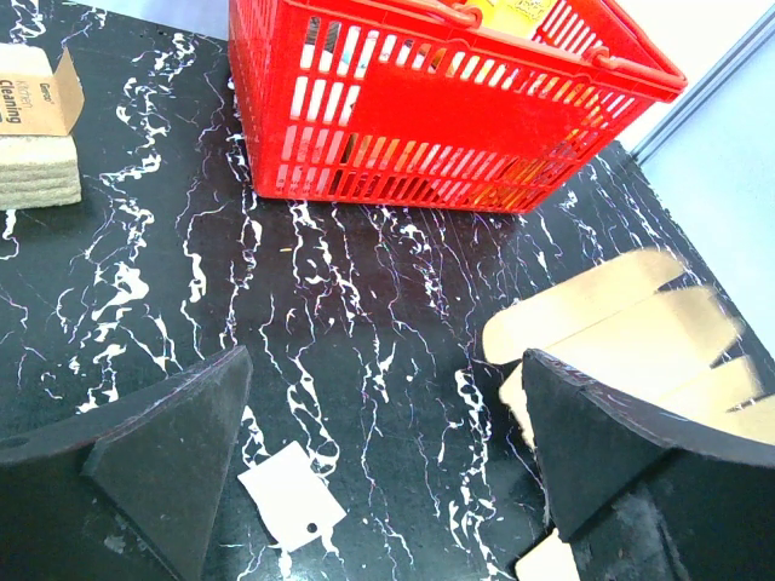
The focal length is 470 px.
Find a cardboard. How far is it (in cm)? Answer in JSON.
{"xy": [39, 105], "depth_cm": 39.2}
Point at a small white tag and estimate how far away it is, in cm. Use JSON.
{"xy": [297, 507], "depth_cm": 33.8}
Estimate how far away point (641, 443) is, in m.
0.08
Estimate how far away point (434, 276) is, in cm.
53.1
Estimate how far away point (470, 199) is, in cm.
58.8
